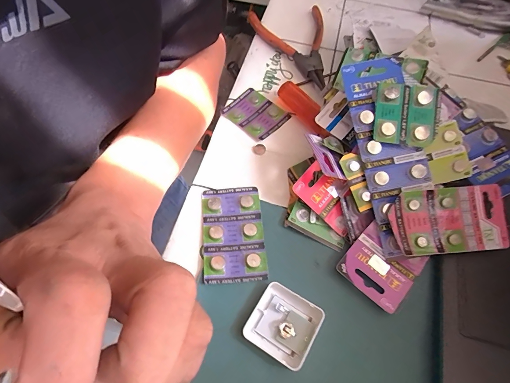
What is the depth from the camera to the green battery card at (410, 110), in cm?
24.9
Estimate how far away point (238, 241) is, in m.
0.254
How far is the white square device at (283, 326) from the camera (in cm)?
22.1
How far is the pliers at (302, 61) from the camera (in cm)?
37.5
